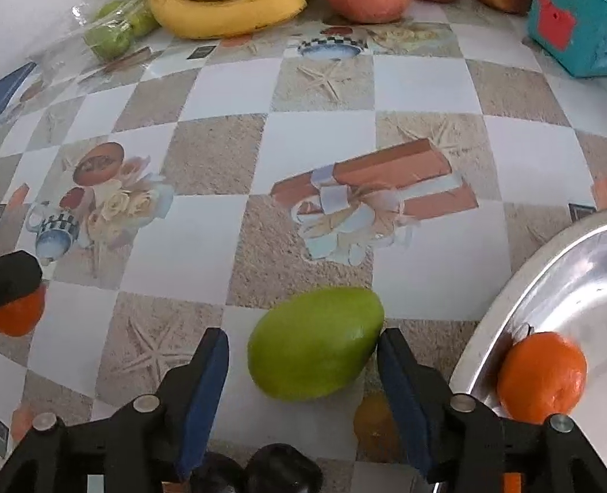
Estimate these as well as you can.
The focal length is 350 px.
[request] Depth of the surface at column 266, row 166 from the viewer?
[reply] 19.4 centimeters
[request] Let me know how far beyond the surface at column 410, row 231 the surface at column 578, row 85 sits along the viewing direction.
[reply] 2.7 centimeters
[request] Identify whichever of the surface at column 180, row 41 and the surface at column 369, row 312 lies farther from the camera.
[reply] the surface at column 180, row 41
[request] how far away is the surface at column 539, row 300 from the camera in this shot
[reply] 11.5 centimeters
